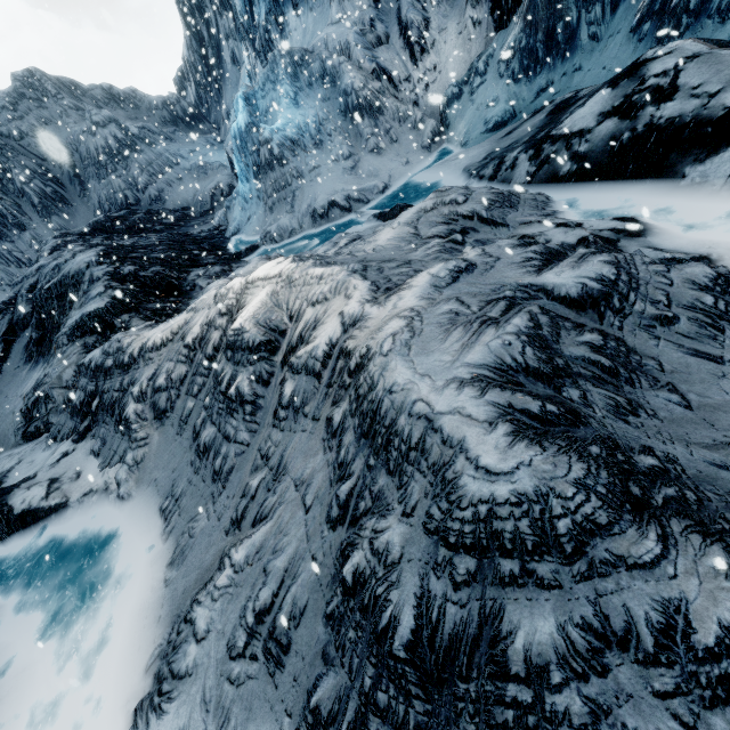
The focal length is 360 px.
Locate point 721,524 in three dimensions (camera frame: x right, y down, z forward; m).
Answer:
(1.89, 0.85, 1.94)

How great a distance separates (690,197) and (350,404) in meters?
6.00

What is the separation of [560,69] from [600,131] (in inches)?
215

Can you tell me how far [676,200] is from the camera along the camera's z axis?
5.46 metres

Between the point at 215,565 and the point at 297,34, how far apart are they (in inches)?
949

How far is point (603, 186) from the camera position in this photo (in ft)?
21.2

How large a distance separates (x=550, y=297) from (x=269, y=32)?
78.9ft

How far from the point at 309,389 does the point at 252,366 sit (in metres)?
1.22

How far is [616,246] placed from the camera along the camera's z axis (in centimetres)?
470

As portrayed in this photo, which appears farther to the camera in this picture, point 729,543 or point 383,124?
point 383,124

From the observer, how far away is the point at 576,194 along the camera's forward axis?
22.1 ft

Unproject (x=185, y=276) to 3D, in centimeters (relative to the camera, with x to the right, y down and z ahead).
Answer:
(-528, -260, 1073)

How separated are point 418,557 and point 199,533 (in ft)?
10.4

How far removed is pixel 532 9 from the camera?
10.2 meters

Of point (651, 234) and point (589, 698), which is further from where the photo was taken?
point (651, 234)

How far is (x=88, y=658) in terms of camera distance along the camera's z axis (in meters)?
4.27

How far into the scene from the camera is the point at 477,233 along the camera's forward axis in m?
6.29

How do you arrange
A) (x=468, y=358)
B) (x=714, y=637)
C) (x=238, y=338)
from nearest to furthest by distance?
(x=714, y=637) < (x=468, y=358) < (x=238, y=338)

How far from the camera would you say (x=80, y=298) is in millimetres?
10133

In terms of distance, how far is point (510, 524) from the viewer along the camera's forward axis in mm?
1886

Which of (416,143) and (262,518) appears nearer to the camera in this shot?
(262,518)

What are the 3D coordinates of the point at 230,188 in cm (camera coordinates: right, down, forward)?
(-804, -1058, 2191)

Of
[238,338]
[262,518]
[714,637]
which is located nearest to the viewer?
[714,637]
